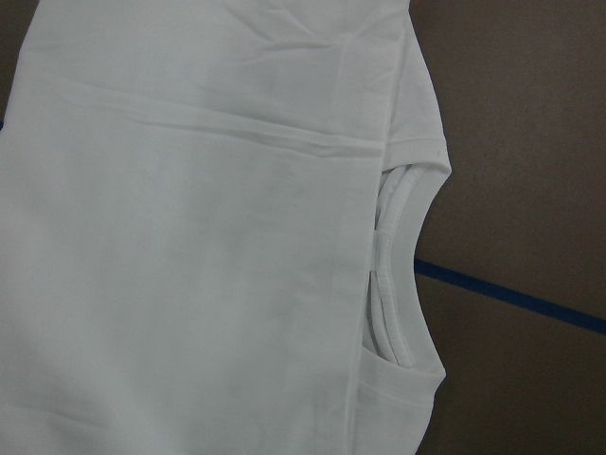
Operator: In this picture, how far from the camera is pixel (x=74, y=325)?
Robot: 319 millimeters
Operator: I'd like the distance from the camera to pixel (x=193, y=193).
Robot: 337 millimeters
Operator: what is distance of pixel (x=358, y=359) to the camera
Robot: 300 millimeters
